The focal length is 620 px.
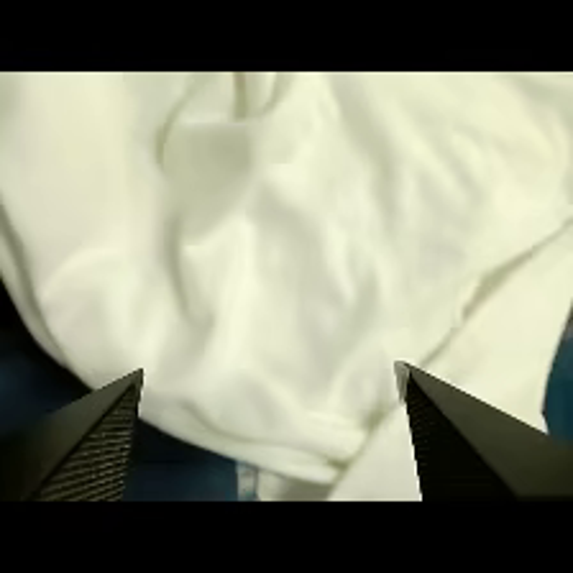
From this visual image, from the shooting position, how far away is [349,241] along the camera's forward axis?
0.272 m

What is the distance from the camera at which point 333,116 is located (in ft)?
0.896

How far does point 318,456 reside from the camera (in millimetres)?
262

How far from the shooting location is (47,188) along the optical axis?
225mm

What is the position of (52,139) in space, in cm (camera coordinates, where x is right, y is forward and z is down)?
(-7.9, 22.7, -5.8)

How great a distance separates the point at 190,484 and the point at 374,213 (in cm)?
14.2

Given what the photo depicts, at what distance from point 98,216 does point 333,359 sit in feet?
0.376

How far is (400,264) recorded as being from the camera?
280mm

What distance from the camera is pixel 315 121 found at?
268mm

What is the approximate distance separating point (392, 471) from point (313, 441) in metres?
0.043

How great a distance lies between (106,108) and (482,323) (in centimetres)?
19.6

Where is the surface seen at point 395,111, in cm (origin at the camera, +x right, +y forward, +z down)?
(5.8, 28.0, -8.4)

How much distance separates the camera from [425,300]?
285 mm

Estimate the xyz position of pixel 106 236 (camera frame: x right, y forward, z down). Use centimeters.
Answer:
(-6.1, 23.4, -2.3)

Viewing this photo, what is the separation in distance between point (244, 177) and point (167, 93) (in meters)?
0.046

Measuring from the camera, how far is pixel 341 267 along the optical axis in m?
0.267

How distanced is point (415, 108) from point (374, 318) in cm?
10.0

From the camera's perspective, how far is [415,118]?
11.21 inches
